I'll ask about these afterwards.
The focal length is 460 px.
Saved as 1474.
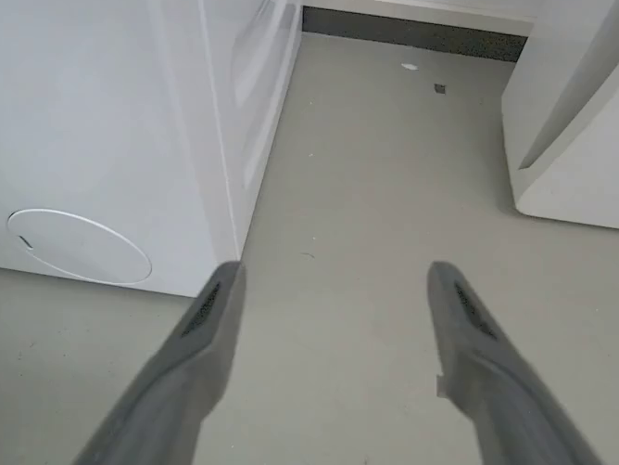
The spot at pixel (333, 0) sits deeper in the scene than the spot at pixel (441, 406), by thirty-one centimetres.
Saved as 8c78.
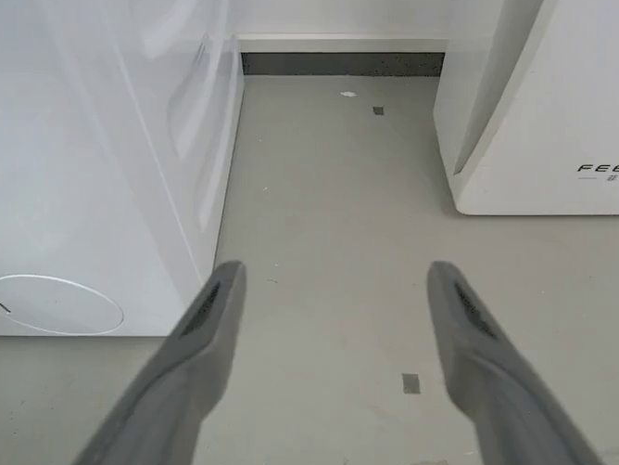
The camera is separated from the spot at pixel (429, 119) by seventy-two centimetres.
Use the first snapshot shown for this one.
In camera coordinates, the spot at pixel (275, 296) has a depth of forty-seven centimetres.
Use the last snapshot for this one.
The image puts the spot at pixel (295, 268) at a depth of fifty-five centimetres.
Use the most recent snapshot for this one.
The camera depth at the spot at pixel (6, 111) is twenty-five centimetres.
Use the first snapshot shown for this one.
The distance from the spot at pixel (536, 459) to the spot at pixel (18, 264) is forty-seven centimetres.
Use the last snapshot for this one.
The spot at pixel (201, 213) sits forty-nine centimetres from the camera.
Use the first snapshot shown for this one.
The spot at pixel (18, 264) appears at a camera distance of forty-two centimetres.
